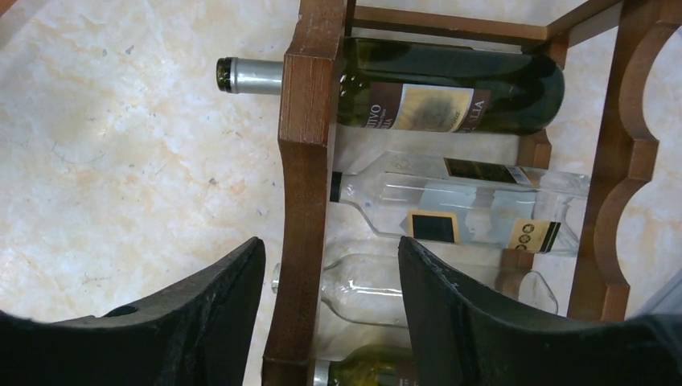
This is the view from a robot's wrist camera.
The point at (x=589, y=260) to the point at (x=153, y=41), how far, in centimetres?
=> 42.9
Could you figure out which of the point at (x=589, y=260) and the point at (x=153, y=41) is farther away?
=> point at (x=153, y=41)
Distance, the point at (x=408, y=99) to the point at (x=358, y=111), in centimetres?
=> 4.2
Which sits closer to the camera, the point at (x=358, y=111) or the point at (x=327, y=82), in this frame?
=> point at (x=327, y=82)
Tell me whether the point at (x=408, y=99) is closer to the camera than the point at (x=76, y=309). Return a boolean.
=> True
I want to know how far the point at (x=146, y=85) is from the camera. (Unit: centimetres)
=> 35.1
In three-dimensional space, how far apart are the point at (x=327, y=82) and the point at (x=76, y=309), in centimetres?
=> 42.9
